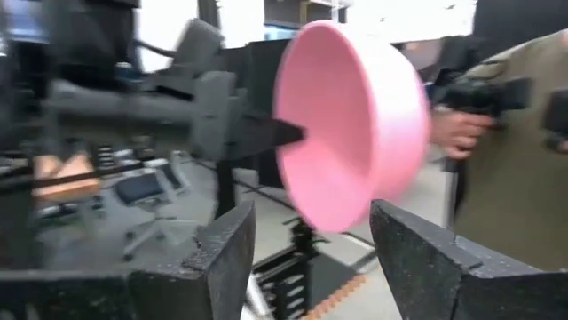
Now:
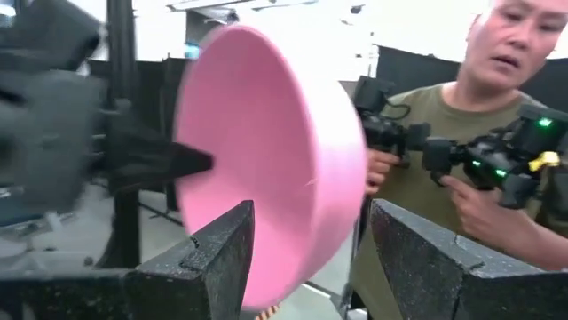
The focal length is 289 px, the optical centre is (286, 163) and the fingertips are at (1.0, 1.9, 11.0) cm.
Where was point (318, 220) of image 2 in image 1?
[376, 183]
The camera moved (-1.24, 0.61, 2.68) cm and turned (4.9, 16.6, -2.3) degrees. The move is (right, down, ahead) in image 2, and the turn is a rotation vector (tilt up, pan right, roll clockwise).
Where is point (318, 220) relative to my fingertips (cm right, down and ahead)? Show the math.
Same point in image 1: (376, 183)
Lens distortion: small
With the camera's turn undone = (376, 183) rotated by (-4.9, -16.6, 2.3) degrees = (289, 209)
Shift in x = 289 - 318 = -29 px
Pixels from centre = 289 - 286 = 3 px
Depth = (focal length * move right - pixels from centre * move ahead) / shift = (289 * (-1.24) - 3 * 2.68) / (-29) = (-358.36 - 8.04) / (-29) = -366.4 / (-29) = 12.6 cm
Right of the camera = (x - centre x) * depth / focal length = (318 - 286) * 12.6 / 289 = 1.4 cm
Down from the camera = (y - centre y) * depth / focal length = (220 - 163) * 12.6 / 289 = 2.5 cm
Offset = (right, down, depth) - fingertips = (1.4, 2.5, 12.6) - (1.0, 1.9, 11.0) = (0.4, 0.6, 1.6) cm
If I closed now, would that point be between the fingertips? maybe
